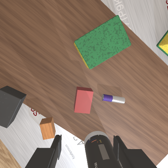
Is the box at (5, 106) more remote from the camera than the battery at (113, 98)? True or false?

False.

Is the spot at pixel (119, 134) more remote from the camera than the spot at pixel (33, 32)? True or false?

True.

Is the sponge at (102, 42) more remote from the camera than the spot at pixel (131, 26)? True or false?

False.

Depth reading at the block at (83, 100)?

24.0 centimetres.

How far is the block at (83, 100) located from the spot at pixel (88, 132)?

9.8 centimetres.

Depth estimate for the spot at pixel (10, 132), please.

26.7 centimetres.

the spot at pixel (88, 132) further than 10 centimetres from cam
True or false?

True.

